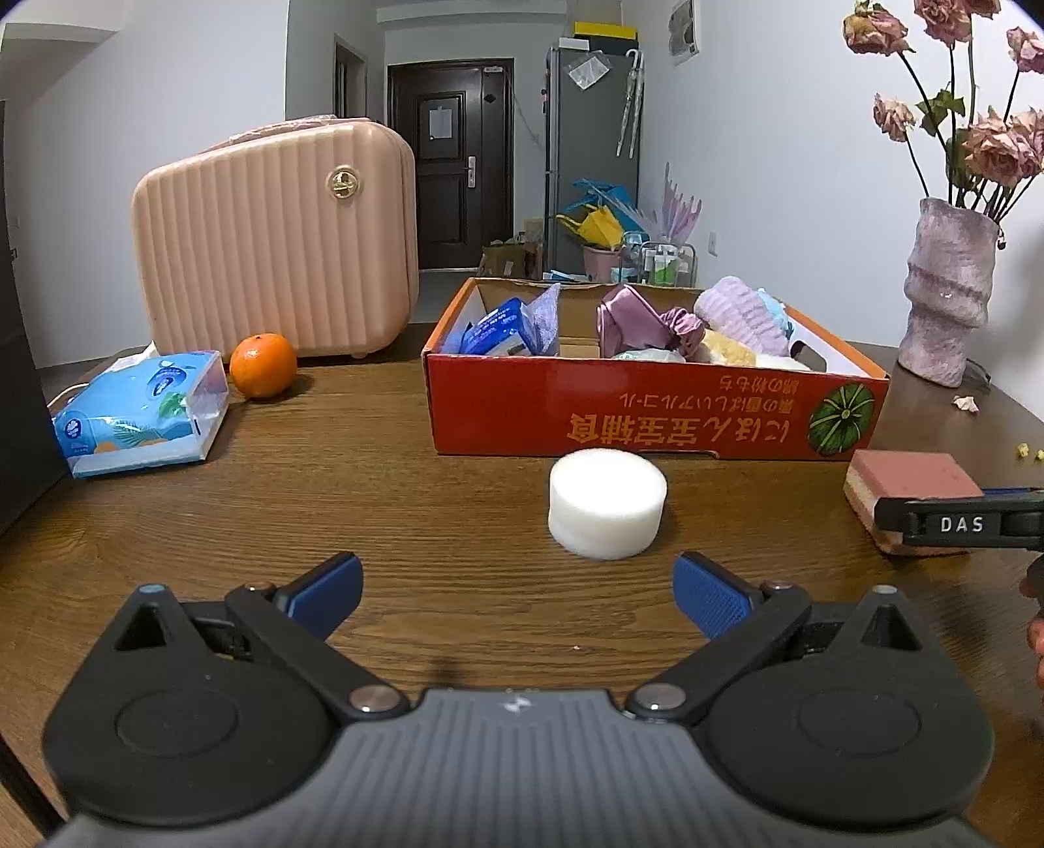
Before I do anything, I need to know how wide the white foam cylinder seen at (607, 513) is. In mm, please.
56 millimeters
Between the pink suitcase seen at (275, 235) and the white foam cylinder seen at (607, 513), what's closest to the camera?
The white foam cylinder
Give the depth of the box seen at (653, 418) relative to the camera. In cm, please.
29.8 centimeters
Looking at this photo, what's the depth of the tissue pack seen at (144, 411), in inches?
10.8 inches
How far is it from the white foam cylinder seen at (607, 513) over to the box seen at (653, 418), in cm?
9.8 centimeters
